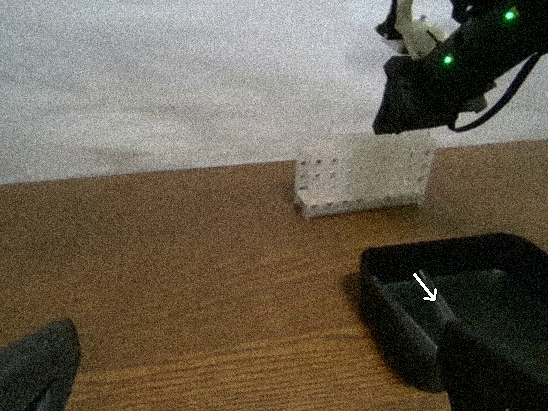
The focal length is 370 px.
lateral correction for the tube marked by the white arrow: Right
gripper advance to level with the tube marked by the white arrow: 210 millimeters
